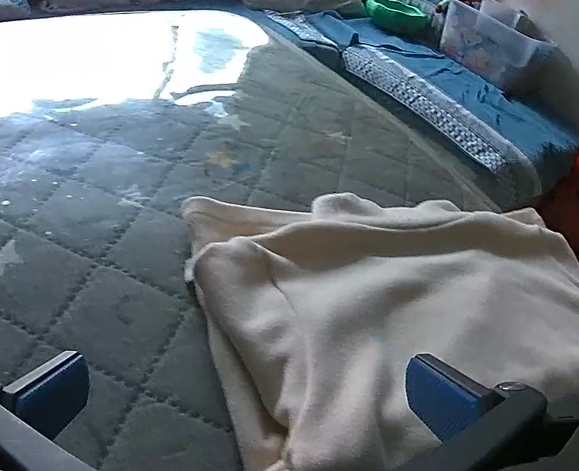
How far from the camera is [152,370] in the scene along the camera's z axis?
0.21m

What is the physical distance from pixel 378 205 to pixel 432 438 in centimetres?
16.4

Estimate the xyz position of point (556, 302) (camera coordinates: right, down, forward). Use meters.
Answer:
(0.181, 0.044, 0.297)

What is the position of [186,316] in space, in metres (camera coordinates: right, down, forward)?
(-0.051, 0.041, 0.242)

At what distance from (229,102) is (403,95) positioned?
1.27 metres

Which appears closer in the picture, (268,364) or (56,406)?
(56,406)

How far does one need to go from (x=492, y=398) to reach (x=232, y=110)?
1.137ft

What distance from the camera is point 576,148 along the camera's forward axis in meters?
1.52

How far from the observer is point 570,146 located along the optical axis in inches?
59.51

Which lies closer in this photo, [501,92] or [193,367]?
[193,367]

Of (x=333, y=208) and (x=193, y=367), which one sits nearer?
(x=193, y=367)

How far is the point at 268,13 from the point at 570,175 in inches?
50.53

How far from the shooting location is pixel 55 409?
11.1 cm

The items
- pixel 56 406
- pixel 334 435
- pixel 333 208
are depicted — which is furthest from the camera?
pixel 333 208

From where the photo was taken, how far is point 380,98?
164.0cm

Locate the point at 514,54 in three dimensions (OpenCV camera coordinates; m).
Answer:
(0.878, -0.690, 1.672)

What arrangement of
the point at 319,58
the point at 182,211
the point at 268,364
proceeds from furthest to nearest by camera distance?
the point at 319,58 → the point at 182,211 → the point at 268,364

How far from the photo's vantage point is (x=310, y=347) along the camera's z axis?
211 mm

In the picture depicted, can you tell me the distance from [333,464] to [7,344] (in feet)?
0.51

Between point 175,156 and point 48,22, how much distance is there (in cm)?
30.1

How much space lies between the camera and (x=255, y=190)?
0.33 m

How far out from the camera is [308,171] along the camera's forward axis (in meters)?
0.36

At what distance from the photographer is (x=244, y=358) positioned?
0.21m
